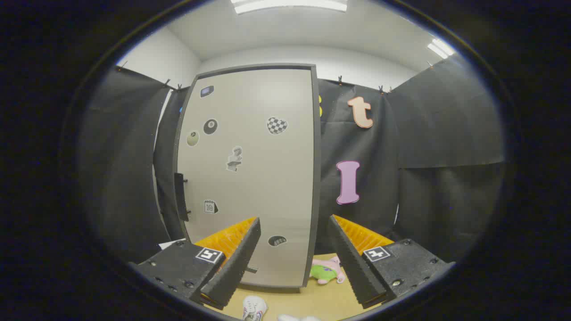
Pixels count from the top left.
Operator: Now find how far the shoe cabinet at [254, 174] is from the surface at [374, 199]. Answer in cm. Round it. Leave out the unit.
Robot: 89
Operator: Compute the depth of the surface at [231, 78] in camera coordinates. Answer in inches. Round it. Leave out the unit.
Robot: 15
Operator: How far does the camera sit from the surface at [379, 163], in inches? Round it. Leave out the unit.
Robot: 34
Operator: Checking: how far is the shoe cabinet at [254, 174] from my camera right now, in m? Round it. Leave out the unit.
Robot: 0.37
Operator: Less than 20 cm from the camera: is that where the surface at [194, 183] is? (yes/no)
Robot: no
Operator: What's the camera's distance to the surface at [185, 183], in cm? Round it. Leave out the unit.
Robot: 36
